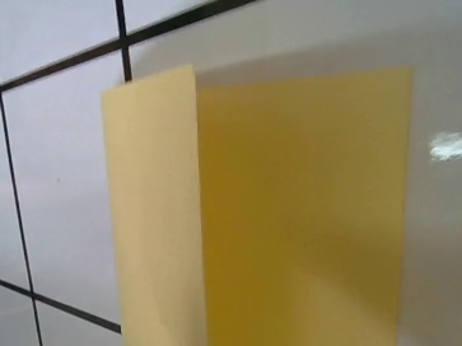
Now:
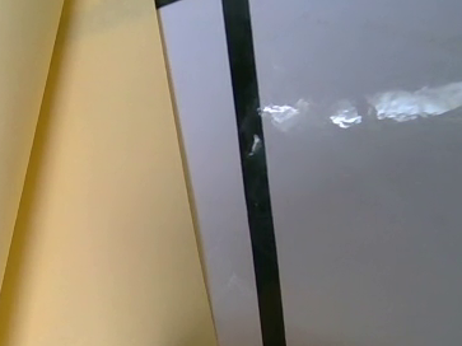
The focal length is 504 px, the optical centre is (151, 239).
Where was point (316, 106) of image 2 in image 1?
out of view
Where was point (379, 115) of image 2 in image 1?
out of view
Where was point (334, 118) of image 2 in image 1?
out of view
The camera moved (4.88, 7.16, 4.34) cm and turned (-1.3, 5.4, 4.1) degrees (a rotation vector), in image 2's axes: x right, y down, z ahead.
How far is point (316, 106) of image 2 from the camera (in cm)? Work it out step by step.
In image 1: out of view, so can't triangulate
Depth ≈ 5.8 cm
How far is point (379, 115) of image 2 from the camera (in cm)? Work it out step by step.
In image 1: out of view, so can't triangulate
Depth ≈ 5.3 cm
